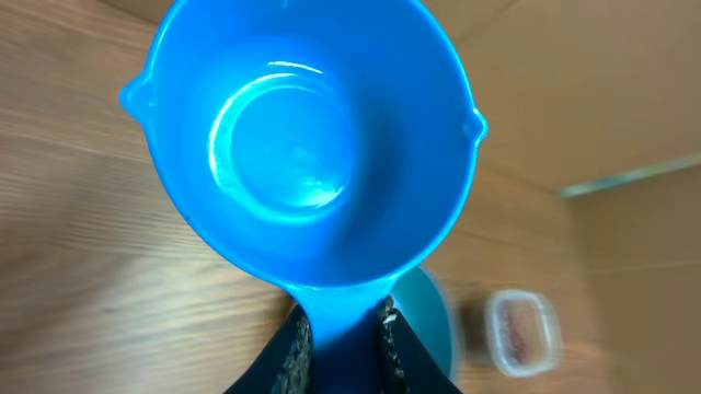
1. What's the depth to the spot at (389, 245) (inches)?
3.7
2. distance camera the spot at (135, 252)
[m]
0.315
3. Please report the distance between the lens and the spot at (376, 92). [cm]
10.9
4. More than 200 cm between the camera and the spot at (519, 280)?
no
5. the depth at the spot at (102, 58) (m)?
0.345
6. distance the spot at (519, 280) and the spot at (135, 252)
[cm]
67.5
